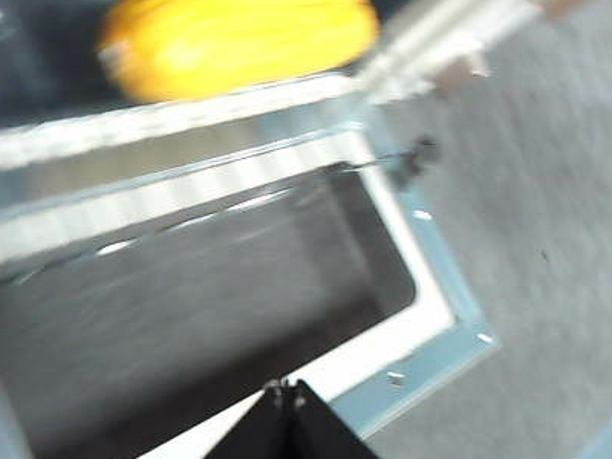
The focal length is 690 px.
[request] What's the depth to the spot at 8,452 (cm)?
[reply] 27.5 cm
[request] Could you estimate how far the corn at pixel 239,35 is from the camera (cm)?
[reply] 28.3 cm
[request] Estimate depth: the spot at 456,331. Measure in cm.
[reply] 44.9 cm
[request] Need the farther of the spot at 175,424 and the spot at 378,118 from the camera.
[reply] the spot at 378,118
